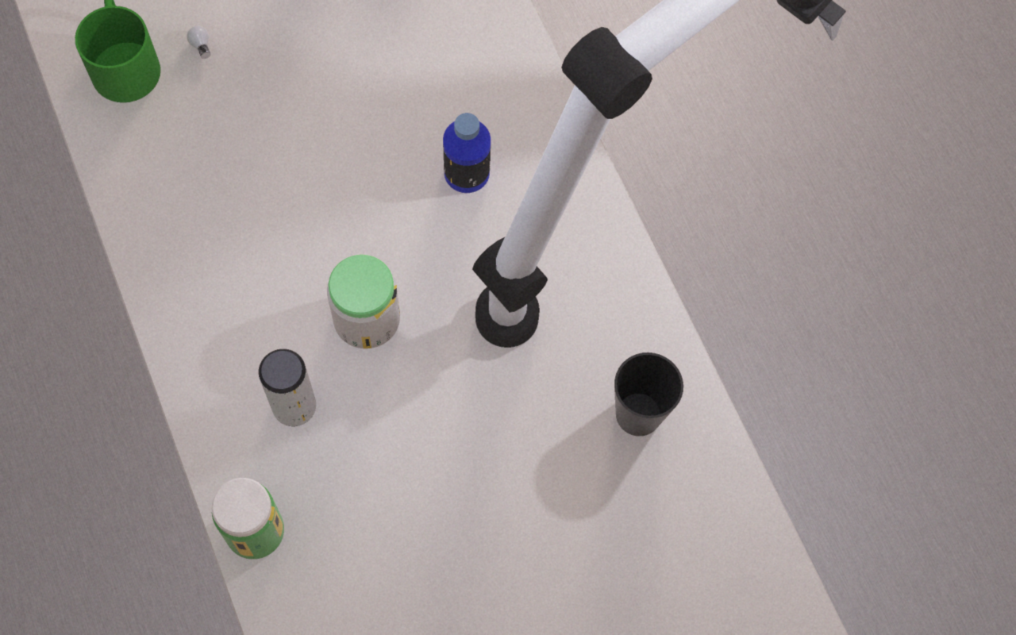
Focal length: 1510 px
**Give me the depth of the point at [408, 605]. I need it in metres.**
~1.7 metres

**between the point at [736, 385] and the bulb at pixel [199, 40] which is further from camera**
the point at [736, 385]

**Work out how far the can at pixel [287, 386] is from the camera's viewpoint. I need it in metres.**
~1.7 metres

**Is the point at [222, 525] further away from the camera than the point at [502, 232]? True or false?**
false

**So how far away from us is the mug at pixel [117, 46] in this picture? I need it in metres.**
~2.0 metres

**Give me the depth of the jar at pixel [363, 302]. I need it in metres.**
~1.7 metres

